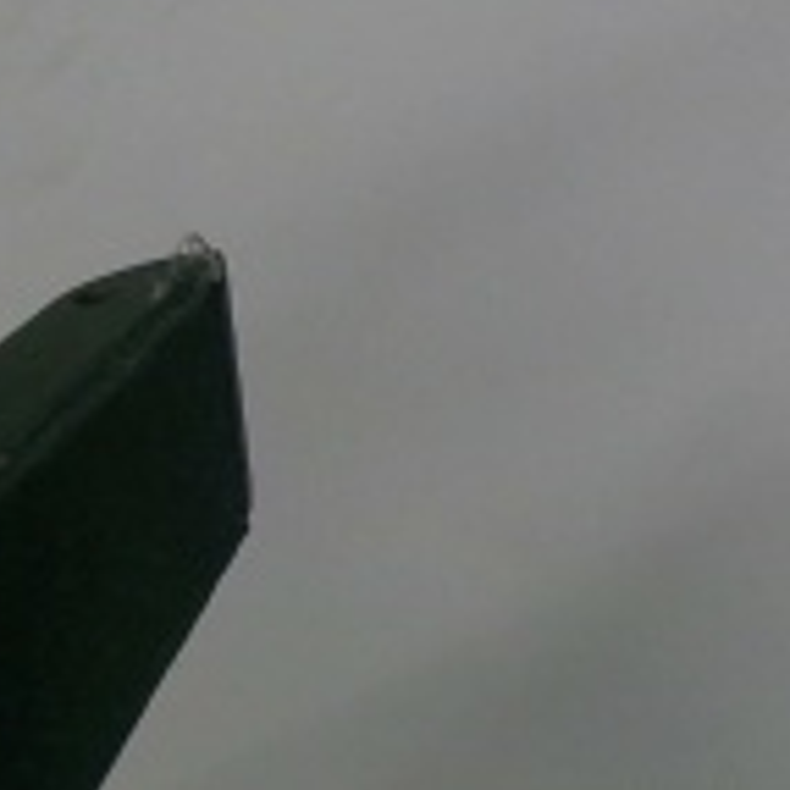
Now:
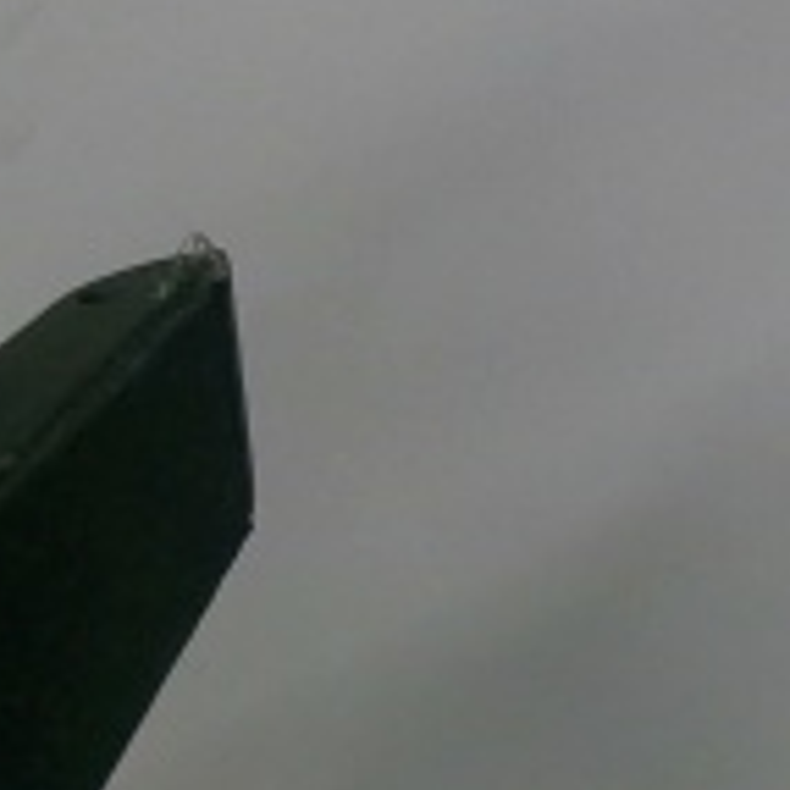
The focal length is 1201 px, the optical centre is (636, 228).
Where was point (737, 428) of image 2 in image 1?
[754, 445]
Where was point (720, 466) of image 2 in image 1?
[738, 482]
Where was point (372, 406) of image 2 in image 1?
[402, 420]
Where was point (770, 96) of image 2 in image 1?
[789, 124]
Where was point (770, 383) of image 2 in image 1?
[787, 402]
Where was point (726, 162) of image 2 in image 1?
[746, 188]
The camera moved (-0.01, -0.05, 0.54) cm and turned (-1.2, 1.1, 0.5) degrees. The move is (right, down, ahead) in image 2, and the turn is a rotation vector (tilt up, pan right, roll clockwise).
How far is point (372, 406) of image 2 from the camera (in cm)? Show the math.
In image 1: (402, 420)
Lens distortion: small
Corrected for the turn = (402, 420) rotated by (1.2, -1.1, -0.5) degrees = (380, 397)
Shift in y = 397 - 406 = -9 px, too small to triangulate
Depth by eye ≈ 15.4 cm
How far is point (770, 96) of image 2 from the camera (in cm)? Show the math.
In image 1: (789, 124)
Lens distortion: small
Corrected for the turn = (789, 124) rotated by (1.2, -1.1, -0.5) degrees = (765, 98)
Shift in x = 765 - 770 = -5 px, too small to triangulate
Depth by eye ≈ 17.5 cm
